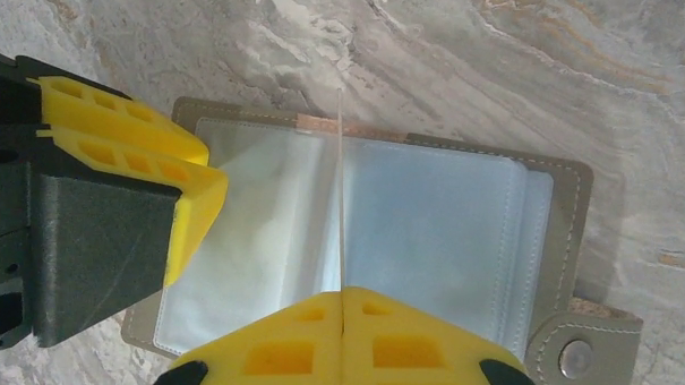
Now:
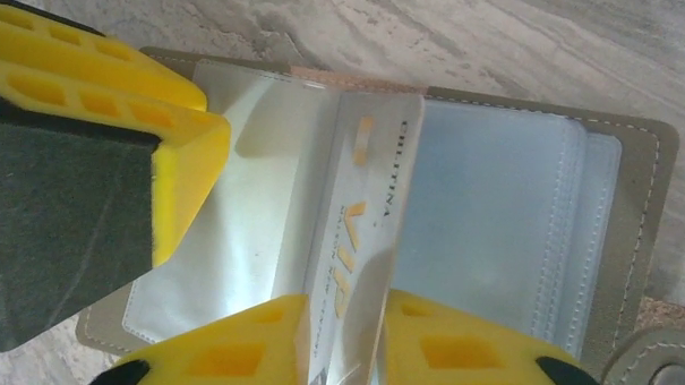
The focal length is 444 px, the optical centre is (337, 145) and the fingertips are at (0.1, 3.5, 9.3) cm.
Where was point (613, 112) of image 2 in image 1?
[546, 155]
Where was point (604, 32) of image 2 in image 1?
[547, 107]
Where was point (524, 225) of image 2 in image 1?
[479, 244]
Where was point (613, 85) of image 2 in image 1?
[552, 149]
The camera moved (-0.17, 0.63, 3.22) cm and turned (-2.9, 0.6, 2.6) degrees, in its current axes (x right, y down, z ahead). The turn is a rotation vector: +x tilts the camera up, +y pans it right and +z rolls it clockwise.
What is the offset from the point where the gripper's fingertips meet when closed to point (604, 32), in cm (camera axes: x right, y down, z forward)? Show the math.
Same point in image 1: (547, 107)
Lens distortion: small
Without the rotation = (547, 107) rotated by (2.9, -0.6, -2.6) degrees = (540, 75)
Disparity in x = 540 - 604 = -64 px
Pixels from centre = 540 - 337 = 203 px
Depth = (focal length · move right - pixels from centre · move ahead) / disparity = (444 · (-0.17) - 203 · 3.22) / (-64) = (-75.48 - 653.66) / (-64) = -729.14 / (-64) = 11.4 cm
Right of the camera = (x - centre x) · depth / focal length = (604 - 337) · 11.4 / 444 = 6.9 cm
Down from the camera = (y - centre y) · depth / focal length = (32 - 145) · 11.4 / 444 = -2.9 cm
From the fingertips = (right, down, depth) - fingertips = (6.9, -2.9, 11.4) - (0.1, 3.5, 9.3) = (6.8, -6.4, 2.1) cm
Between the fingers? no
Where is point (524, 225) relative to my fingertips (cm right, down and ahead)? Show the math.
Same point in image 1: (479, 244)
Lens distortion: small
Without the rotation = (479, 244) rotated by (2.9, -0.6, -2.6) degrees = (476, 214)
Disparity in x = 476 - 524 = -48 px
Pixels from centre = 476 - 337 = 139 px
Depth = (focal length · move right - pixels from centre · move ahead) / disparity = (444 · (-0.17) - 139 · 3.22) / (-48) = (-75.48 - 447.58) / (-48) = -523.06 / (-48) = 10.9 cm
Right of the camera = (x - centre x) · depth / focal length = (524 - 337) · 10.9 / 444 = 4.6 cm
Down from the camera = (y - centre y) · depth / focal length = (225 - 145) · 10.9 / 444 = 2.0 cm
From the fingertips = (right, down, depth) - fingertips = (4.6, 2.0, 10.9) - (0.1, 3.5, 9.3) = (4.5, -1.5, 1.6) cm
Between the fingers? no
